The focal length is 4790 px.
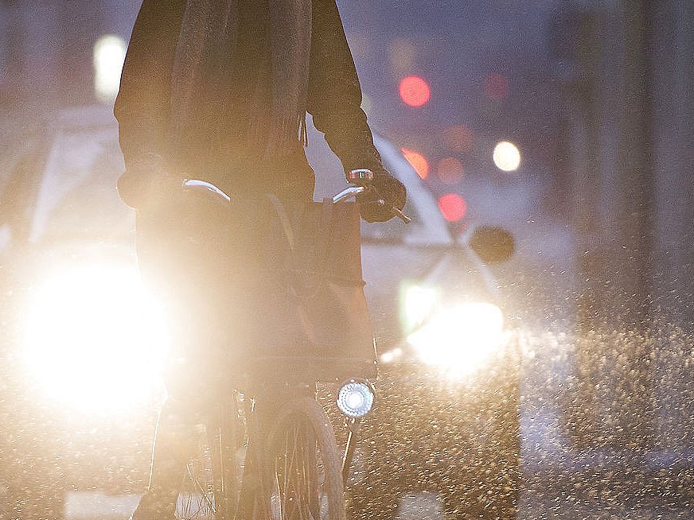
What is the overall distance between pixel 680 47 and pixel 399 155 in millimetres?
33670

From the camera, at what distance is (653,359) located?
117ft

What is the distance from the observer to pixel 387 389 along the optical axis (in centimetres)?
1719

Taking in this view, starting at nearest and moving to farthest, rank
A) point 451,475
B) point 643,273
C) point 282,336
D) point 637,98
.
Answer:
point 282,336
point 451,475
point 643,273
point 637,98

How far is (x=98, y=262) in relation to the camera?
17847mm

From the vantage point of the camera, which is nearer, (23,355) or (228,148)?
(228,148)

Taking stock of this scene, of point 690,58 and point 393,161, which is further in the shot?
point 690,58

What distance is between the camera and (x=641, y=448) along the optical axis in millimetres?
25350

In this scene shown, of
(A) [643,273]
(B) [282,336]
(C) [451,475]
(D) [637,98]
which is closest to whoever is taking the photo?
(B) [282,336]

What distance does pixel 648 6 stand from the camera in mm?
66163

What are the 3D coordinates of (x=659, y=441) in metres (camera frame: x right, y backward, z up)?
(1.87, -28.78, -1.09)

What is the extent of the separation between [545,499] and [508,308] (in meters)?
2.48

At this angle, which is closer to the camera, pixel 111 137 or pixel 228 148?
pixel 228 148

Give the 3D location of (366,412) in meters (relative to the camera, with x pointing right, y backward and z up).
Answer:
(0.04, -10.53, -0.33)

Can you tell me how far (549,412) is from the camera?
33708mm

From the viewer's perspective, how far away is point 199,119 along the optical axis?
11.6 meters

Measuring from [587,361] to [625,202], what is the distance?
38993 mm

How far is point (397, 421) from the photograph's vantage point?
17.2 m

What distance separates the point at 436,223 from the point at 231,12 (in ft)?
25.7

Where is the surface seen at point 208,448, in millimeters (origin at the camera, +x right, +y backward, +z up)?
(-334, -11540, -453)

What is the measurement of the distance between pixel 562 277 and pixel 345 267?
213 ft

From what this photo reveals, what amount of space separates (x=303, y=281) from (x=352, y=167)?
74 centimetres

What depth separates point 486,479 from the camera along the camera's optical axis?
17521mm
